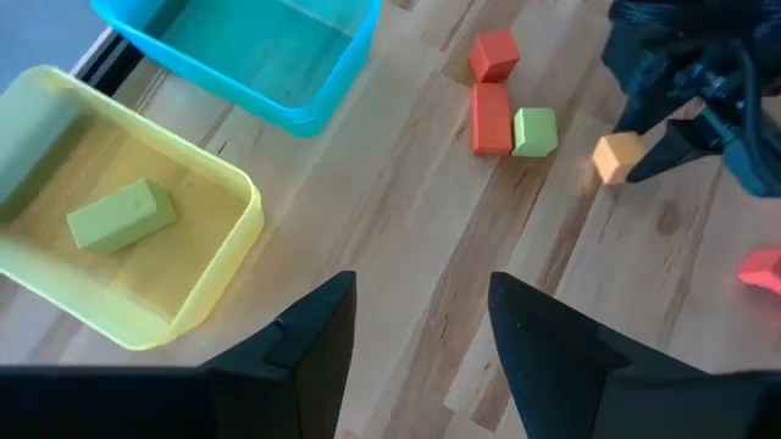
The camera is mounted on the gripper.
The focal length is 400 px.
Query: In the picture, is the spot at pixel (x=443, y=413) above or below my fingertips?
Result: below
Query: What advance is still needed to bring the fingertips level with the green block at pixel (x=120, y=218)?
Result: 6.6 in
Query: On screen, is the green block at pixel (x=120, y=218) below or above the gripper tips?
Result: above
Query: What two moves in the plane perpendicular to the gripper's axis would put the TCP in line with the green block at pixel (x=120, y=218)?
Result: 8.1 in to the left / 1.5 in down
